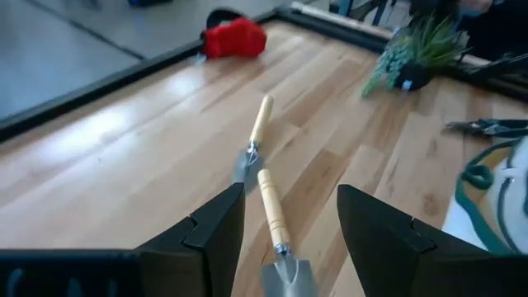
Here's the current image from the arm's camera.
### Any idea how wide the red glove is?
[A] 37 mm [B] 65 mm
B

### how long the red glove is?
[A] 122 mm [B] 84 mm
A

